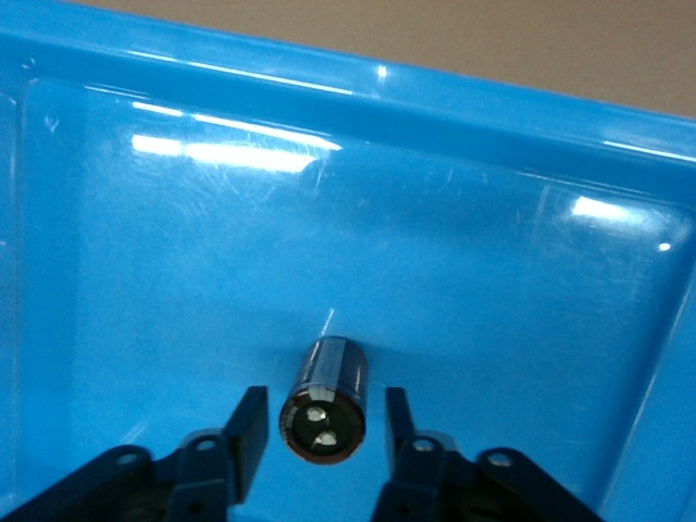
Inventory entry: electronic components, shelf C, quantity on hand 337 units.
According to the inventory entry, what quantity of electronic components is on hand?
The inventory entry lists 337 units on hand.
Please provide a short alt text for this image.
A dark cylindrical component with two metal terminals lies between black gripper jaws in a blue plastic bin.
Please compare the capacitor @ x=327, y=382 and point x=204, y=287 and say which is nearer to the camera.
capacitor @ x=327, y=382
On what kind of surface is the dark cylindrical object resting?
A glossy blue plastic surface.
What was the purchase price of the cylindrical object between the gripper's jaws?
The photo cannot show that.
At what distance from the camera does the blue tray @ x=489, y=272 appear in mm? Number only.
174
